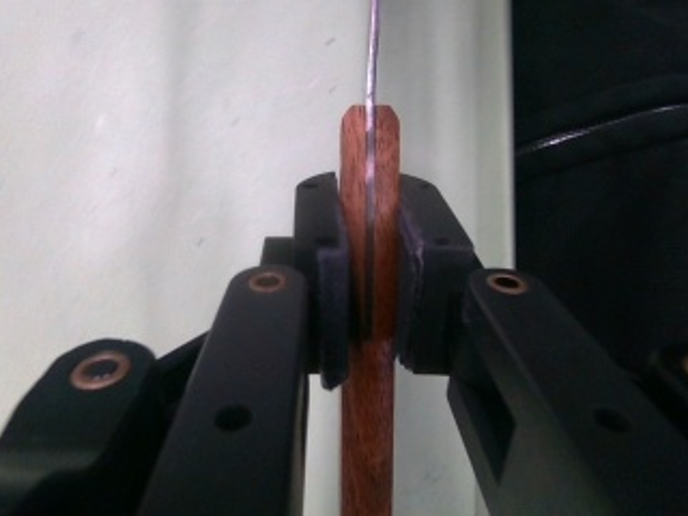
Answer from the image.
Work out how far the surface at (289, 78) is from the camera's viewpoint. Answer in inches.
That's 7.6 in.
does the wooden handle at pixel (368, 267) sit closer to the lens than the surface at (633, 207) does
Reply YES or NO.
YES
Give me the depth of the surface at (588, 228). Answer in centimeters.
Estimated at 19.5 cm.
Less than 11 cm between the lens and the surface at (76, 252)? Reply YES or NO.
NO
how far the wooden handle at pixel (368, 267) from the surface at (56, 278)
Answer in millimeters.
Around 129 mm, point to point.
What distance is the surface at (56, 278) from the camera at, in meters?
0.166 m.
